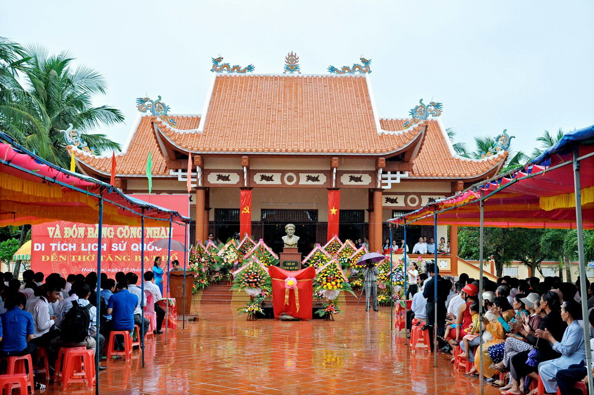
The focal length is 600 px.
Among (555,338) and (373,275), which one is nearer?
(555,338)

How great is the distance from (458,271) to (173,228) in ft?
35.8

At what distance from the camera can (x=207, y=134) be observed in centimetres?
1995

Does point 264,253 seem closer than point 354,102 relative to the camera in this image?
Yes

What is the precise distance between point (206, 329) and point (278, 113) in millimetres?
11494

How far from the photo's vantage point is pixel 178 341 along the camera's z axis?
10.3 metres

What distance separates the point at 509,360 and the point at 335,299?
7654 millimetres

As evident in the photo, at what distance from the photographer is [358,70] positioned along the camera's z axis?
79.2 feet

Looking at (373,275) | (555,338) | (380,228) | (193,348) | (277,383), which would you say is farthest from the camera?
(380,228)

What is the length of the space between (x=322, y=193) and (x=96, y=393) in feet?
53.8

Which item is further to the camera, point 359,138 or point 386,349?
point 359,138

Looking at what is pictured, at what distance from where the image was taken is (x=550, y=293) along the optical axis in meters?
5.87

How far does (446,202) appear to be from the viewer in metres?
7.75

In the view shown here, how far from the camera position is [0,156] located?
179 inches

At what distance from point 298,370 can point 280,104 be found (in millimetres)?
15573

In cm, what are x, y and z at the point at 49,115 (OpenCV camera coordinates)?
(-1043, -347, 2523)

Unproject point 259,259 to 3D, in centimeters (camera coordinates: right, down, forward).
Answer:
(-102, 169, 1645)

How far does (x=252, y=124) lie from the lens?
20.8 metres

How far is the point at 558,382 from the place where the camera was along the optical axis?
521 centimetres

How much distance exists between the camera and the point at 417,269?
1603 centimetres

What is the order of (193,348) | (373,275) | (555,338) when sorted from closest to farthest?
(555,338)
(193,348)
(373,275)

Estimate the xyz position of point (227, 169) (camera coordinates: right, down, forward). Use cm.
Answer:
(-230, -91, 1972)

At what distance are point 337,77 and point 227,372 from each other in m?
18.1
